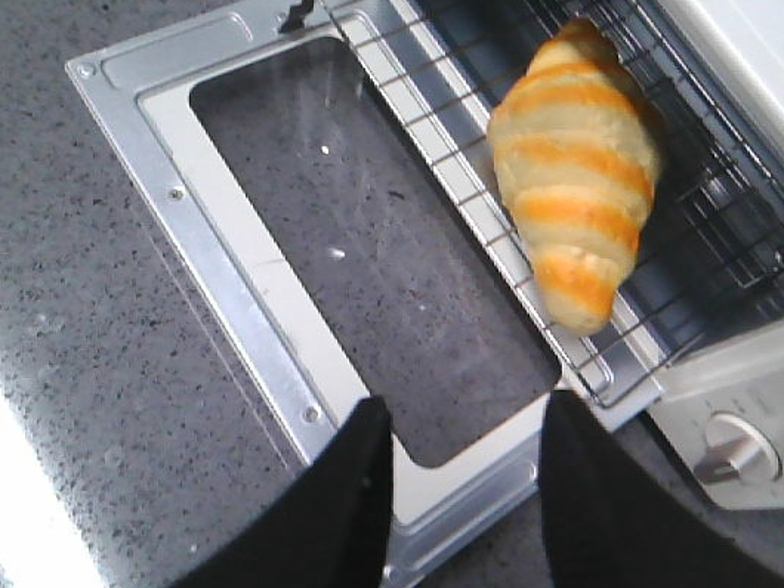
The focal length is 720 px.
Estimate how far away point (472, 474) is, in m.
0.325
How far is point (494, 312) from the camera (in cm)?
39.6
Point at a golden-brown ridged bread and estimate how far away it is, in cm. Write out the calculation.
Location: (577, 160)
Opposite edges: (536, 54), (627, 275)
Size in the image = √((627 - 536)² + (275 - 54)²) = 239 px
Physical size ≈ 11.0 cm
Distance = focal length × physical size / size in the image = 720 × 11.0 / 239 = 33.1 cm
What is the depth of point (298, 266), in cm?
37.1
